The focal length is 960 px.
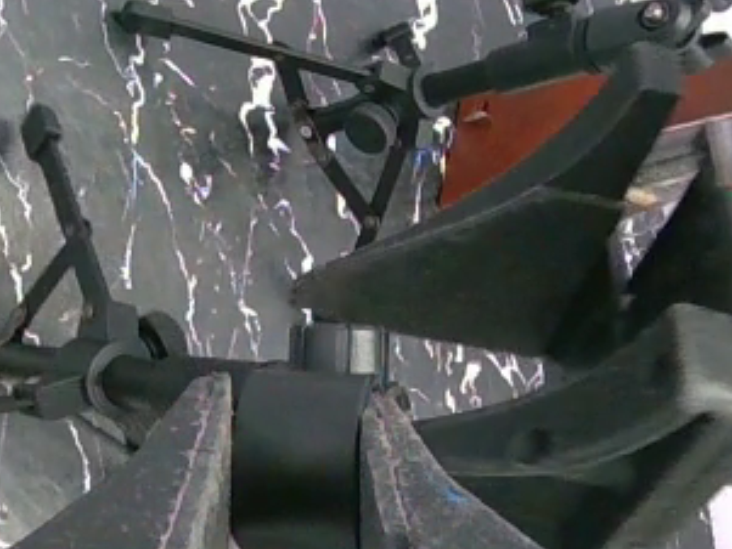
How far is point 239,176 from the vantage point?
44.1cm

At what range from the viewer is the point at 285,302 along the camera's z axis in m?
0.456

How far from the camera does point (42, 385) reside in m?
0.270

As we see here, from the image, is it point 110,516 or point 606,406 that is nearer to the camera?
point 110,516

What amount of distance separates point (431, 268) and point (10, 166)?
183 millimetres

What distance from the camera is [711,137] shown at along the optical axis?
22.3 cm

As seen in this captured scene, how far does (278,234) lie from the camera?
0.455 m

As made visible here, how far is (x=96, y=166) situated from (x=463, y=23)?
27.7 cm

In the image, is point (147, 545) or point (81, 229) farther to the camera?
point (81, 229)

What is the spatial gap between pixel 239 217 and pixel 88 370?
0.185m

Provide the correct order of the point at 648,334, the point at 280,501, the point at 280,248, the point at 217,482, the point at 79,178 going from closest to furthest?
1. the point at 217,482
2. the point at 280,501
3. the point at 648,334
4. the point at 79,178
5. the point at 280,248

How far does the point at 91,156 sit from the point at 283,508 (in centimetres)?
28.9

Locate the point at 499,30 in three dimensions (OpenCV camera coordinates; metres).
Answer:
(0.083, -0.152, 0.604)

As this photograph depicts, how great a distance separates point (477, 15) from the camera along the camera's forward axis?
1.935 feet

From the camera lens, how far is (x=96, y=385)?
0.866 ft

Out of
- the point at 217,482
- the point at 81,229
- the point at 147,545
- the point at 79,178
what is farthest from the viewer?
the point at 79,178

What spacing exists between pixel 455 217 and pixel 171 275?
0.184 metres

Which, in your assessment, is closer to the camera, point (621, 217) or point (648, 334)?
point (648, 334)

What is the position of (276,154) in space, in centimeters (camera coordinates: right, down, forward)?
(-4.4, -5.8, 45.8)

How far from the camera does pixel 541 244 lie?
0.845ft

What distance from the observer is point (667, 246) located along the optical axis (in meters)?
0.222

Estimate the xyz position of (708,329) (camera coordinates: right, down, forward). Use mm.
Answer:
(62, 10, 176)

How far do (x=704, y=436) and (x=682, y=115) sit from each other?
1.117 ft
